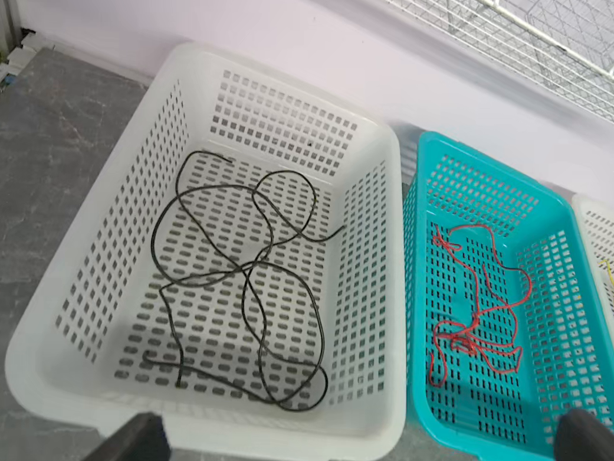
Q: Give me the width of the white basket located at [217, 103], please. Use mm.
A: 265
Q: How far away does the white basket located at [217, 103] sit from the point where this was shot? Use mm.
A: 463
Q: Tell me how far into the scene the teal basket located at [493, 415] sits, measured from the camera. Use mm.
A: 460
